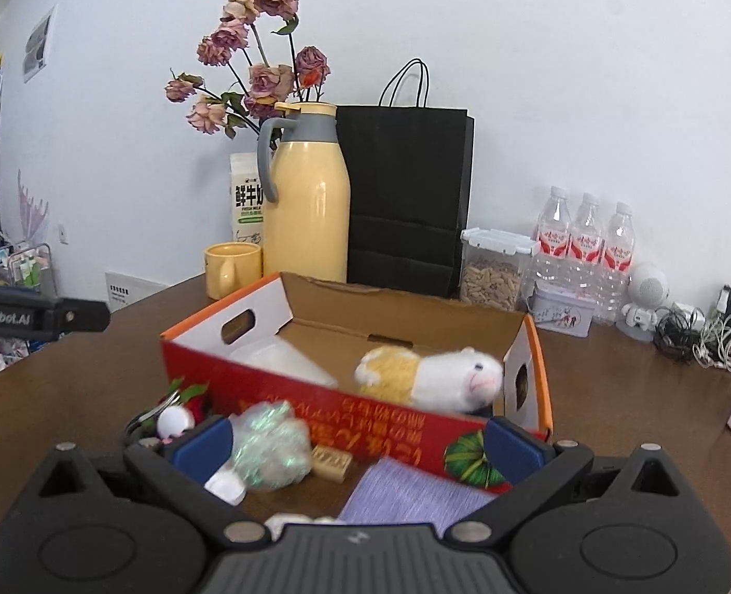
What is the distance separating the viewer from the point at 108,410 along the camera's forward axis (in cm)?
31.2

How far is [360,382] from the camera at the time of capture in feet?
0.989

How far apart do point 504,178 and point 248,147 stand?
1.917ft

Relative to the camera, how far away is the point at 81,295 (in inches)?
53.47

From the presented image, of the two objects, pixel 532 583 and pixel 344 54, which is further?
pixel 344 54

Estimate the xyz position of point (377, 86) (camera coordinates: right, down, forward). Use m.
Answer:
(0.026, -0.427, 0.700)

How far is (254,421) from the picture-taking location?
0.251 meters

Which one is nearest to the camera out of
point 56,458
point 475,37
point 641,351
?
point 56,458

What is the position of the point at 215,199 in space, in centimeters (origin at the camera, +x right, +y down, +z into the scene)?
(-38.9, -26.0, 93.3)

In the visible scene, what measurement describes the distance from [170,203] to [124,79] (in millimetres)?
515

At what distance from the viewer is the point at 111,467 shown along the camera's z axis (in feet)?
0.229

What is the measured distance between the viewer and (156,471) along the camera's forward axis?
2.64 inches

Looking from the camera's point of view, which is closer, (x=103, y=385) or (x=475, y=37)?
(x=103, y=385)

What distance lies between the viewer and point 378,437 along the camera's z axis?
0.881 feet

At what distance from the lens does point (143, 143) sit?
3.222ft

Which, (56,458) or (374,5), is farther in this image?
(374,5)

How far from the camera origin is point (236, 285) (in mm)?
564

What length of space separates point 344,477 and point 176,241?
981 millimetres

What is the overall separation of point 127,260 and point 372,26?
106.0cm

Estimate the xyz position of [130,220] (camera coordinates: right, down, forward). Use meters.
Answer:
(-0.771, -0.269, 1.091)

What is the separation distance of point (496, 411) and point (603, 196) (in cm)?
49.1

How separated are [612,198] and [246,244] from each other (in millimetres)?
672

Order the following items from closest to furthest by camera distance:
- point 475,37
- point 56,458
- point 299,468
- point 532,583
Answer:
1. point 532,583
2. point 56,458
3. point 299,468
4. point 475,37
